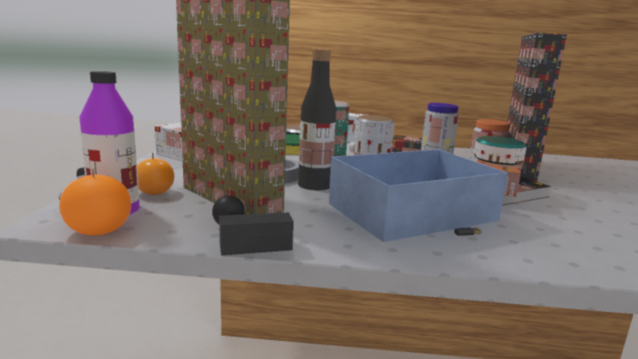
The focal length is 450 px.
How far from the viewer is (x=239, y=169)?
625 mm

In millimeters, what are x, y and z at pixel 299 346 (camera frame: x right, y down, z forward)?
(-69, 595, 1606)

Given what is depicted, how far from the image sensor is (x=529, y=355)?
155.4 centimetres

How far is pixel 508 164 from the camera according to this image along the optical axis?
75.5cm

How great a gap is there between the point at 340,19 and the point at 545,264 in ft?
3.186

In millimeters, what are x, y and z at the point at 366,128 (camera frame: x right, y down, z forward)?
(89, -95, 838)

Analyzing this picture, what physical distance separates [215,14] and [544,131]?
62.8cm

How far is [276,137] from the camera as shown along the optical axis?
61.4 cm

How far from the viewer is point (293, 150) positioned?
3.279ft

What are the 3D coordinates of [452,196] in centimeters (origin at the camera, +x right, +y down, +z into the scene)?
(18.5, 2.3, 61.5)

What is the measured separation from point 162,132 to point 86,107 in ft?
1.088

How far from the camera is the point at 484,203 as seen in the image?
64.9 centimetres

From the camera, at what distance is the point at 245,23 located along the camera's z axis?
56.1 centimetres

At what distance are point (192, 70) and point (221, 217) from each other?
25.2 cm

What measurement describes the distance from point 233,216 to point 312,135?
0.829ft

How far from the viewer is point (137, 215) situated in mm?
631

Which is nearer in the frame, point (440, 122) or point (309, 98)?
point (309, 98)

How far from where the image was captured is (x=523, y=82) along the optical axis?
34.62 inches

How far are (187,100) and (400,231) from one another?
1.226 ft
